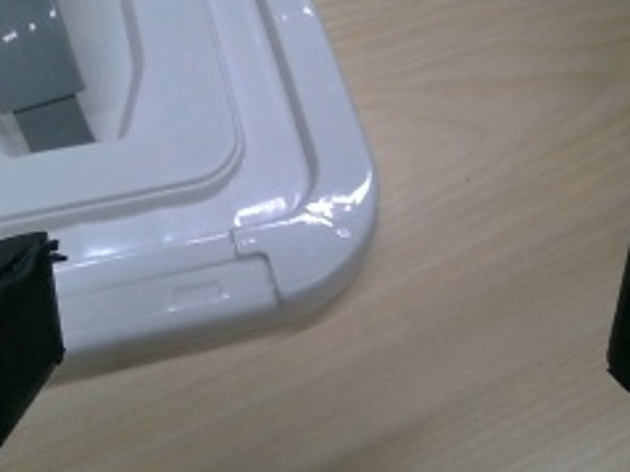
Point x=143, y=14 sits 18.7 centimetres from the camera.
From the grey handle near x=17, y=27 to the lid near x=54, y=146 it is 3.2 centimetres.
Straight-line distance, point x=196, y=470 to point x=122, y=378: 2.9 centimetres.
